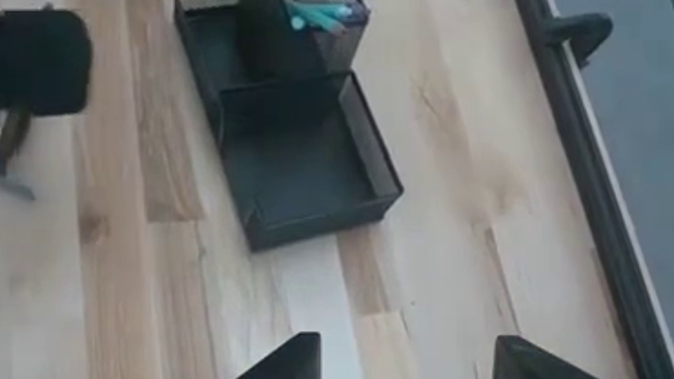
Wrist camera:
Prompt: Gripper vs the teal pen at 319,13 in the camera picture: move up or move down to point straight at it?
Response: up

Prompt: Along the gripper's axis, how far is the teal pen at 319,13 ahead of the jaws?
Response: 31.5 cm

